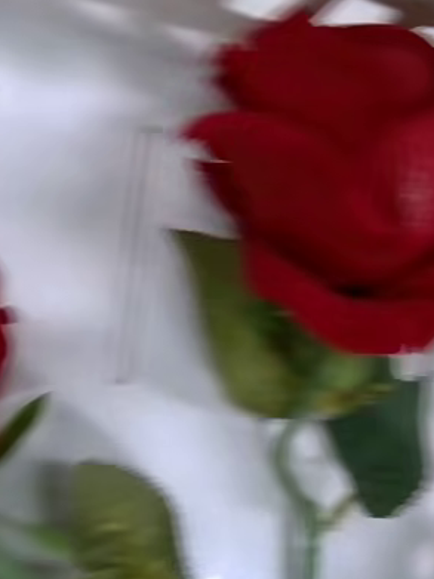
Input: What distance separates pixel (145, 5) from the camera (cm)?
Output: 16.1
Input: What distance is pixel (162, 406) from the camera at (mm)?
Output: 177
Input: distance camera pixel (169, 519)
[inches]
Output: 6.7
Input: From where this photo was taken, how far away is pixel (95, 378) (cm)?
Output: 17.1
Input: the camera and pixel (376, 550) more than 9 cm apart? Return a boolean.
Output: true
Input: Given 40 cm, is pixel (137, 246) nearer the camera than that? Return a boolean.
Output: true
